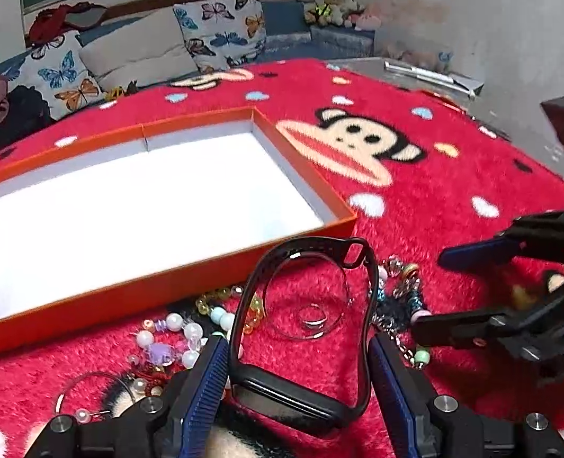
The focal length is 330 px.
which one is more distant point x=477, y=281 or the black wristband That would be point x=477, y=281.
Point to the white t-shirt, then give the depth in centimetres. I don't see a white t-shirt.
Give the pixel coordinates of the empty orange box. x=139, y=306
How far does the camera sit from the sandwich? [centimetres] I can't spot any sandwich.
